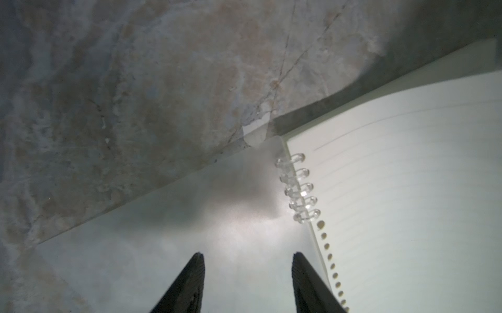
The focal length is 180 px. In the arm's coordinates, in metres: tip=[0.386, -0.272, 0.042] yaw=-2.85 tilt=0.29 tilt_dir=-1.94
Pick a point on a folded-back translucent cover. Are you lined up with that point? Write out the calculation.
Folded-back translucent cover: pixel (176, 230)
Where the gripper would land: (240, 223)
Error right in the image ~ -0.043 m
Error up in the image ~ -0.002 m
Image right, in the arm's axes = (cos(yaw), sin(yaw)) = (cos(-2.85), sin(-2.85)) = (-0.958, -0.287)
Image up, in the arm's axes = (-sin(yaw), cos(yaw)) = (0.287, -0.958)
Move = error right * image right + error up * image up = -0.043 * (-0.958, -0.287) + (-0.002) * (0.287, -0.958) = (0.041, 0.014) m
New position = tip + move = (0.386, -0.272) + (0.041, 0.014) = (0.427, -0.258) m
Distance to move = sqrt(0.041**2 + 0.014**2) = 0.043 m
Lined up (within 0.02 m)? 0.043 >= 0.02, so no
